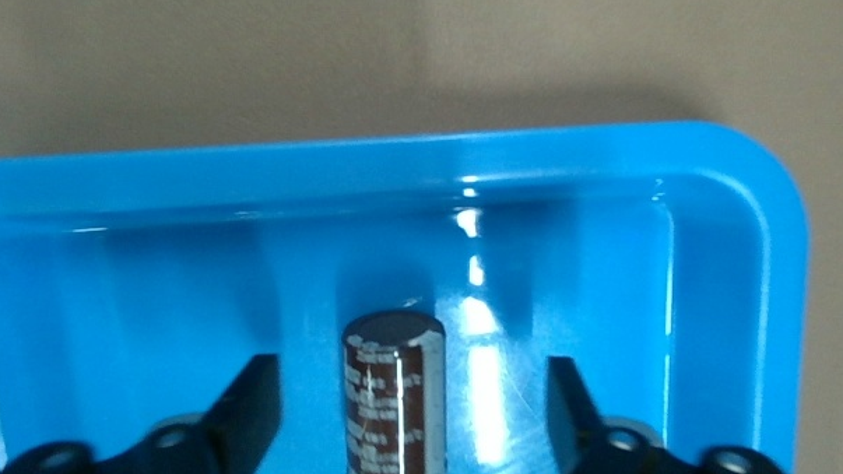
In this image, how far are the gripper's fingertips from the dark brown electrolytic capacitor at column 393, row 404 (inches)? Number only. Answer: 1
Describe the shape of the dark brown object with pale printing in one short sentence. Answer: It is a cylinder with a flat, round end.
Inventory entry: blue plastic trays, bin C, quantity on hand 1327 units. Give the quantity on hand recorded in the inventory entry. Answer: 1327 units
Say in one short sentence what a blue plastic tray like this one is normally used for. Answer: It is normally used for holding or carrying small items.
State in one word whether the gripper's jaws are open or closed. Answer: Open
